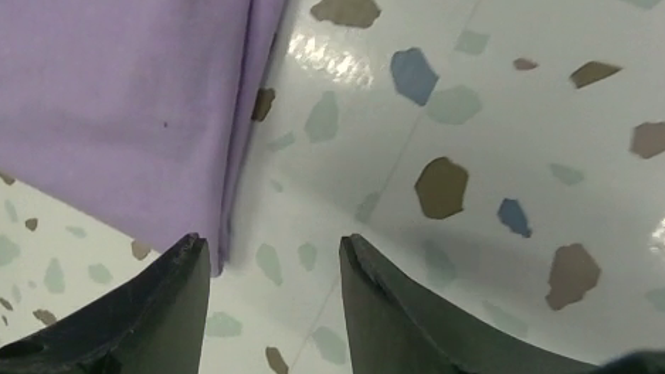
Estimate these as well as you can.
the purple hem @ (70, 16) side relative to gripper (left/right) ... left
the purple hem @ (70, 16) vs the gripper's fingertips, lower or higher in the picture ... higher
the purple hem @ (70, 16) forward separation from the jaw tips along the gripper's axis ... 8.6 cm
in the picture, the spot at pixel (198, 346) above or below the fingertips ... below
